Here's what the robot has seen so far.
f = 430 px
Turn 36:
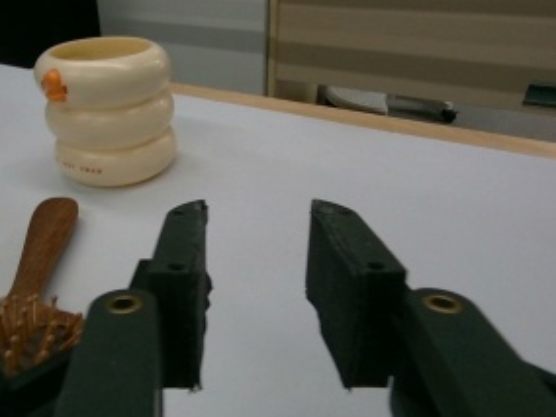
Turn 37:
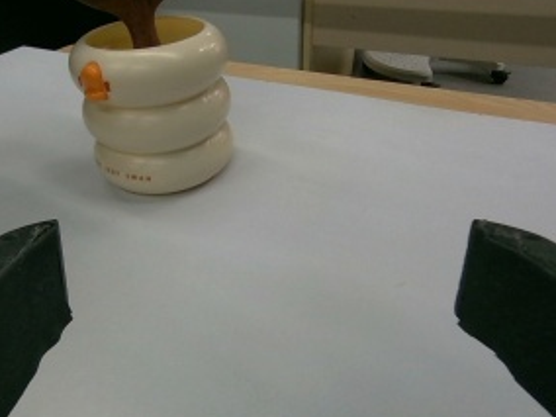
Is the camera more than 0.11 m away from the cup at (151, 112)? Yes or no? Yes
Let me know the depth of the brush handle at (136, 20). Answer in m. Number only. 0.260
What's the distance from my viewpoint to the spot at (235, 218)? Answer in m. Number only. 0.271
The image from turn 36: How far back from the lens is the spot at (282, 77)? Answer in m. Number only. 1.577
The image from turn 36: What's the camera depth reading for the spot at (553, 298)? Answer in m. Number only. 0.253
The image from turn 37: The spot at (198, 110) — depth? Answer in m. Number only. 0.267
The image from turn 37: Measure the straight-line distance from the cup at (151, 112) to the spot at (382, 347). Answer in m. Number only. 0.181
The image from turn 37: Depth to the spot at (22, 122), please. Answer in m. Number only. 0.387
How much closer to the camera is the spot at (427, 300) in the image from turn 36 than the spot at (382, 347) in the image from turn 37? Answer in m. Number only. 0.126
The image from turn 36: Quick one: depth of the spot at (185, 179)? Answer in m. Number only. 0.347
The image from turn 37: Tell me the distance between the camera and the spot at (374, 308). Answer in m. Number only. 0.217
